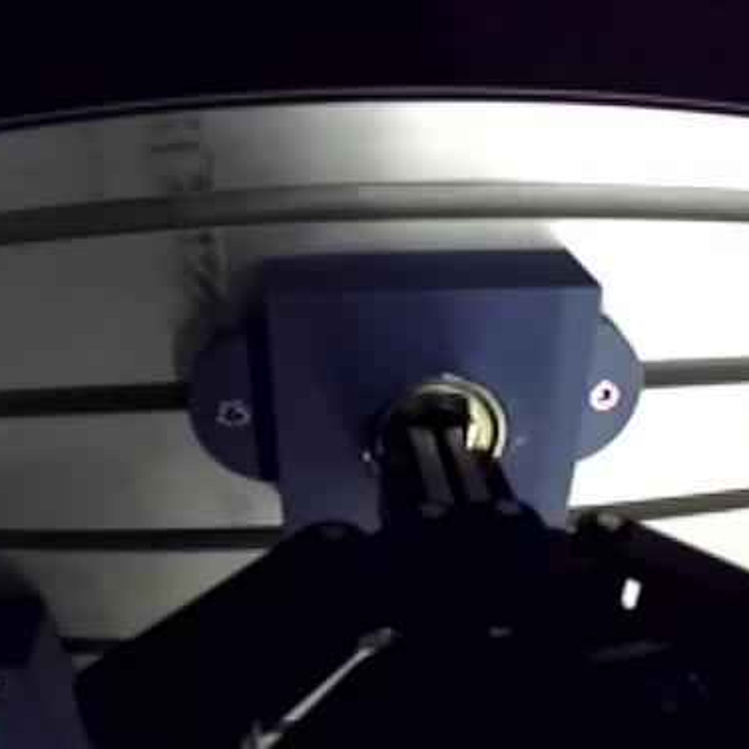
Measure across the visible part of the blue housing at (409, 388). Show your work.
Physical size ≈ 11.8 cm
Edge pixels: (189, 400), (640, 377)
Apparent size = √((640 − 189)² + (400 − 377)²) = 452 px
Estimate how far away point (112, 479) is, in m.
0.214
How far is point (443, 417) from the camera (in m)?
0.169
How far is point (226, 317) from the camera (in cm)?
18.9
